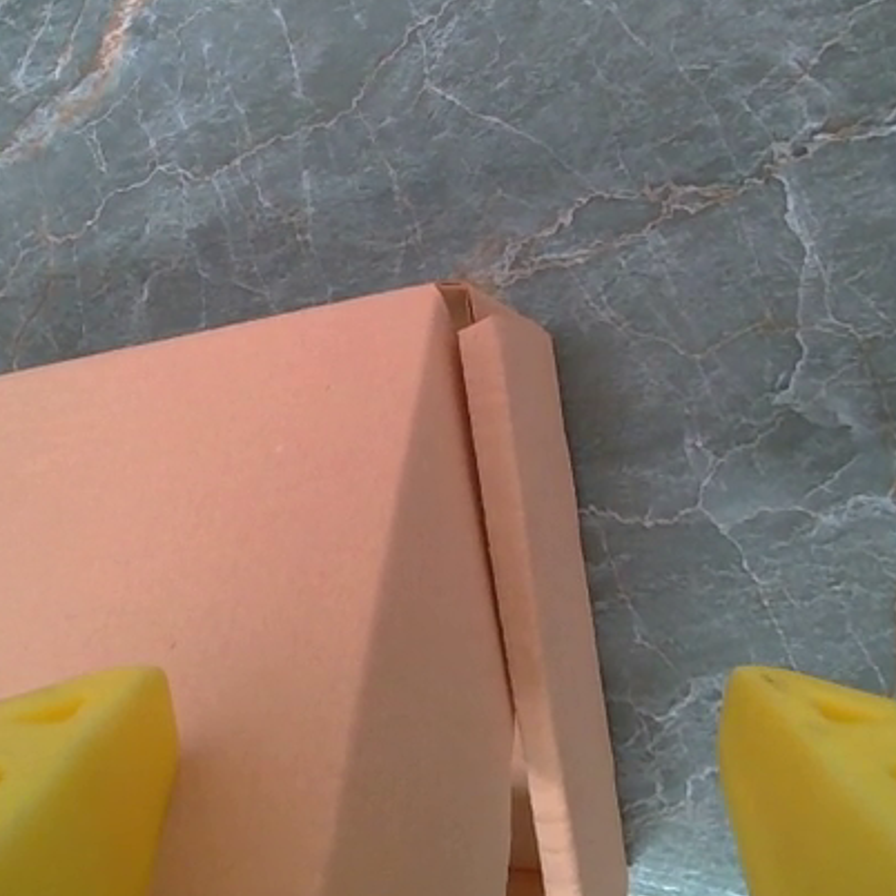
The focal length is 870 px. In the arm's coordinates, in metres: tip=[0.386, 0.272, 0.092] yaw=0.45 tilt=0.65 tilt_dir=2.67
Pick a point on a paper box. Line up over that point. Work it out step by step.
Paper box: pixel (308, 509)
Where the gripper would land: (562, 623)
Gap right in the picture ~ -0.024 m
Gap up in the picture ~ 0.019 m
Picture right, in the arm's axes = (cos(yaw), sin(yaw)) = (cos(0.45), sin(0.45)) = (0.900, 0.435)
Picture up, in the arm's axes = (-sin(yaw), cos(yaw)) = (-0.435, 0.900)
Move = gap right * picture right + gap up * picture up = -0.024 * (0.900, 0.435) + 0.019 * (-0.435, 0.900) = (-0.030, 0.007) m
New position = tip + move = (0.386, 0.272) + (-0.030, 0.007) = (0.356, 0.279) m
Length of the move = sqrt((-0.030)**2 + 0.007**2) = 0.031 m
Lined up to begin with (within 0.02 m)? 0.031 >= 0.02, so no
